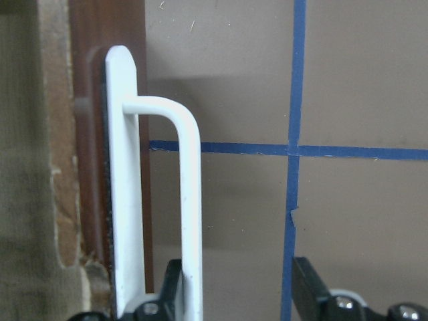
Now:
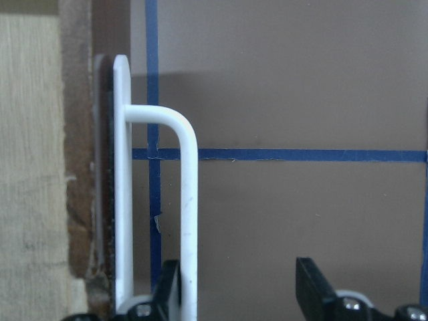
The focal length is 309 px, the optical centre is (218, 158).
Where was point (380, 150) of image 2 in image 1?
out of view
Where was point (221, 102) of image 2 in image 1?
[366, 101]
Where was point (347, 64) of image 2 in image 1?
out of view
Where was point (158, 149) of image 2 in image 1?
[298, 146]
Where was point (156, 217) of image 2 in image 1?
[292, 212]
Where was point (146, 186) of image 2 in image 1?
[284, 181]
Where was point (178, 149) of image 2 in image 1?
[318, 146]
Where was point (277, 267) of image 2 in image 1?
[413, 266]
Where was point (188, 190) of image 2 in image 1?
moved
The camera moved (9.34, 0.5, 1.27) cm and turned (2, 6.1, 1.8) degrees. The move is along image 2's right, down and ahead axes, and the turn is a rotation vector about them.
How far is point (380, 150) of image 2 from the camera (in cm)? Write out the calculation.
In image 1: out of view, so can't triangulate
Depth ≈ 26.1 cm
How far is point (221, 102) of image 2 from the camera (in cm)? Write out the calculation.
In image 1: (366, 101)
Lens distortion: small
Without the rotation = (366, 101) rotated by (-2, -6.1, -1.8) degrees = (325, 110)
Parallax in x = 325 - 221 = 104 px
Pixels from centre = 325 - 218 = 107 px
Depth = (focal length × move right - pixels from centre × move ahead) / parallax = (309 × 9.34 - 107 × 1.27) / 104 = (2886.06 - 135.89) / 104 = 2750.17 / 104 = 26.4 cm
